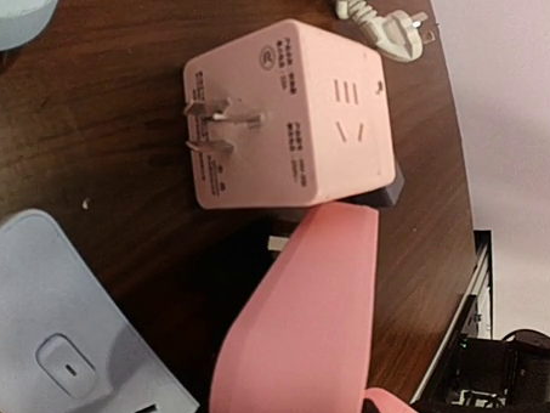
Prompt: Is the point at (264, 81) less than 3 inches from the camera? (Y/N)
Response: N

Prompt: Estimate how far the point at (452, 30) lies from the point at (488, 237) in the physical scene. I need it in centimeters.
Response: Close to 30.7 centimeters.

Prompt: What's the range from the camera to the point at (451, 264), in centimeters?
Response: Roughly 41.9 centimeters from the viewpoint.

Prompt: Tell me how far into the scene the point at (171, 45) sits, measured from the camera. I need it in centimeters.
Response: About 15.2 centimeters.

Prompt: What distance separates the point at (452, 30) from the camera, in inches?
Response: 17.7 inches or so.

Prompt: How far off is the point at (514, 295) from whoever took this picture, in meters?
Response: Roughly 0.584 meters.

